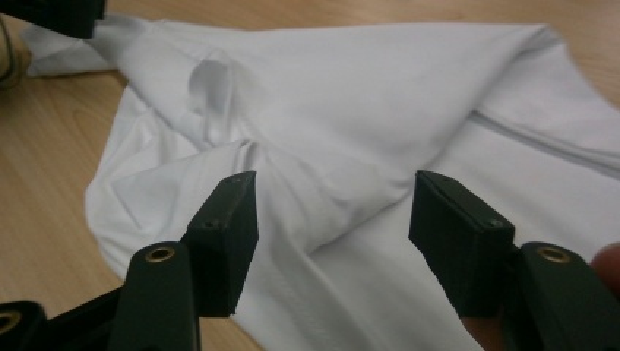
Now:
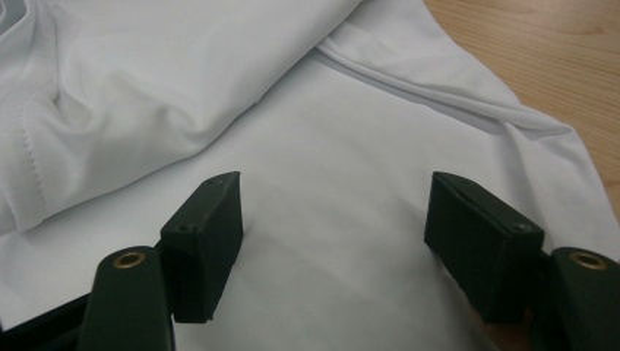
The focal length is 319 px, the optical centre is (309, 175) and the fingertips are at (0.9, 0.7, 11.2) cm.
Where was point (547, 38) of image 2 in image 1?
out of view
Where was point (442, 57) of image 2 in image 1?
[601, 120]
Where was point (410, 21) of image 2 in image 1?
[561, 82]
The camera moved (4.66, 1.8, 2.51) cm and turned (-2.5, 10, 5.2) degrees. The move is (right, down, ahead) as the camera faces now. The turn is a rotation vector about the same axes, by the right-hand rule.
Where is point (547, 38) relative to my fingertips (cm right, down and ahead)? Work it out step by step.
Same point in image 1: out of view, so can't triangulate
Estimated depth ≈ 16.0 cm
Right of the camera ≈ 12.1 cm
Down from the camera ≈ -6.9 cm
From the fingertips = (right, down, depth) − fingertips = (12.1, -6.9, 16.0) − (0.9, 0.7, 11.2) = (11.2, -7.6, 4.8) cm
Is that point where the fingertips would close? no
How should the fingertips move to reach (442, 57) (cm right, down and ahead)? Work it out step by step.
Same point in image 1: (601, 120)
Lens distortion: small
With the camera's turn undone = (601, 120) rotated by (2.5, -10, -5.2) degrees = (508, 92)
Parallax in x = 508 − 442 = 66 px
Pixels from centre = 508 − 309 = 199 px
Depth = (focal length × move right − pixels from centre × move ahead) ÷ parallax = (319 × 4.66 − 199 × 2.51) ÷ 66 = (1486.54 − 499.49) ÷ 66 = 987.05 ÷ 66 = 15.0 cm
Right of the camera = (x − centre x) × depth ÷ focal length = (442 − 309) × 15.0 ÷ 319 = 6.3 cm
Down from the camera = (y − centre y) × depth ÷ focal length = (57 − 175) × 15.0 ÷ 319 = -5.5 cm
From the fingertips = (right, down, depth) − fingertips = (6.3, -5.5, 15.0) − (0.9, 0.7, 11.2) = (5.4, -6.2, 3.8) cm
Is that point where the fingertips would close? no
